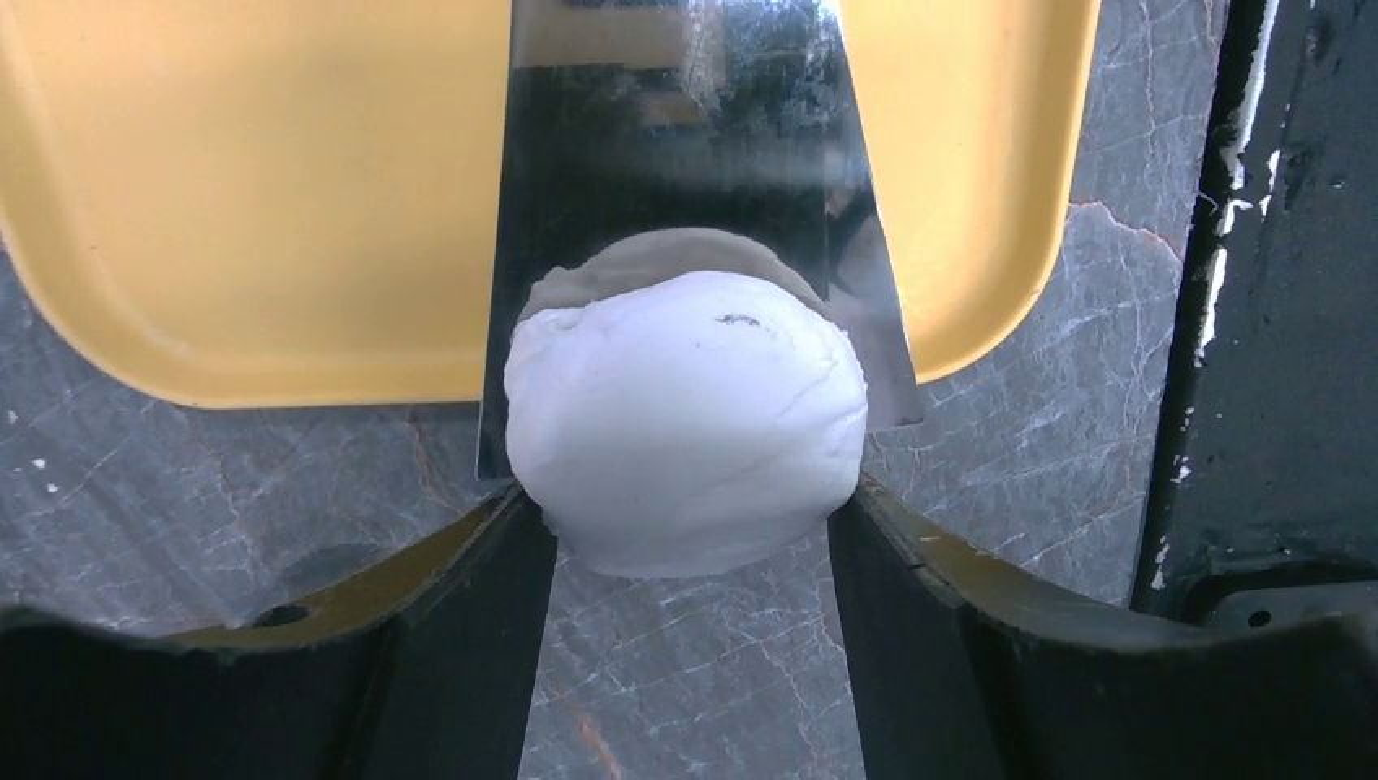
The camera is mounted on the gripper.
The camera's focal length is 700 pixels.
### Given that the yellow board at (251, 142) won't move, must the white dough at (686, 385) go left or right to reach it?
left

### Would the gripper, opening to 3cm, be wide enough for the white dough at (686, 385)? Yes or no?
no

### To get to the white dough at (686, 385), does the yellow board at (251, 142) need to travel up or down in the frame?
down

